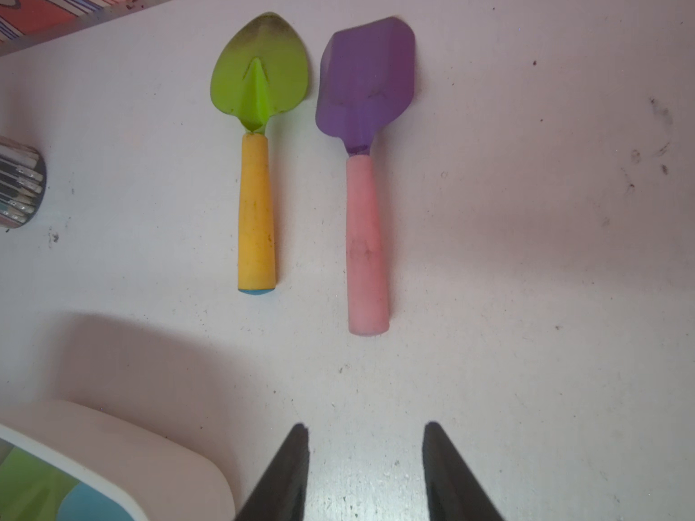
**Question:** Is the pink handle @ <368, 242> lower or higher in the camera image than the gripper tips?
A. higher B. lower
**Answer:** A

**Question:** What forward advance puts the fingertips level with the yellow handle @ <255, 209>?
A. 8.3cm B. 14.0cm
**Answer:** B

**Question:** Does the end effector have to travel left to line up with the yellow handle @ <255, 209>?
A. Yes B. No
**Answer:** A

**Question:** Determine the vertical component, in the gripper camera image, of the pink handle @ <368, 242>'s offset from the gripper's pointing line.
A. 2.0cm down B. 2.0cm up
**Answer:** B

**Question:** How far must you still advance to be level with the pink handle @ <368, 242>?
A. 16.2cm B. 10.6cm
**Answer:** B

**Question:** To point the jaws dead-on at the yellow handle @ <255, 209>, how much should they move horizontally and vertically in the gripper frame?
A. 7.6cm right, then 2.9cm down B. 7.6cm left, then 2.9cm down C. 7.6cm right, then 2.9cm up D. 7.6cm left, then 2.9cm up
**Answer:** D

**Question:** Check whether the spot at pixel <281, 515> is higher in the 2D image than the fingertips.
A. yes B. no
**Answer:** B

